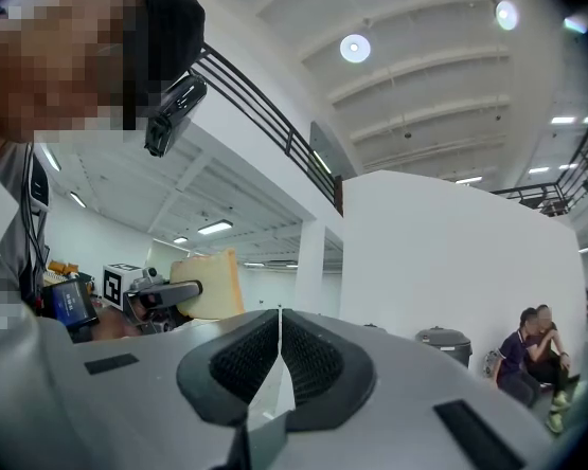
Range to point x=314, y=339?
Maybe 0.07 meters.
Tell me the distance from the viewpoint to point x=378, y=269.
Approximately 1.57 meters.
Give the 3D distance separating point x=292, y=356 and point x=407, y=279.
About 1.77 meters.
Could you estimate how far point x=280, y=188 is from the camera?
Approximately 1.52 meters.
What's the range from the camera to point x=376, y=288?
About 1.53 meters from the camera.
